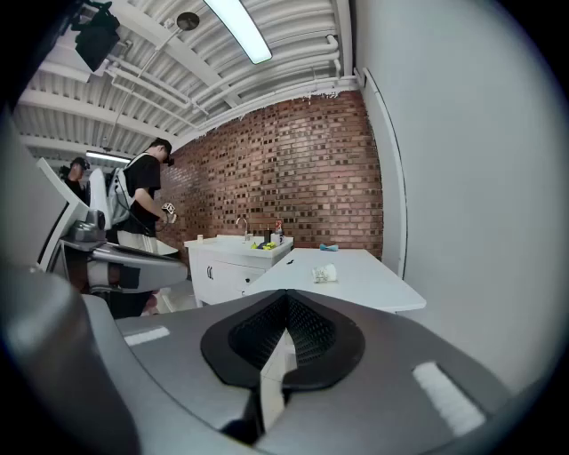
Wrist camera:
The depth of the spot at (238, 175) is 59 inches.
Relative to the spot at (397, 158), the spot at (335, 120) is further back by 18 inches.
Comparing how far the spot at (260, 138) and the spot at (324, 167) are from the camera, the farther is the spot at (260, 138).
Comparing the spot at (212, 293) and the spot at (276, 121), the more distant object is the spot at (276, 121).
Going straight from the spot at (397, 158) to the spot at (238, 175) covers 61 inches.
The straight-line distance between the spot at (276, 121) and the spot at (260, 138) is 11 inches.
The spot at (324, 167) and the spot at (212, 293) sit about 63 inches from each other.
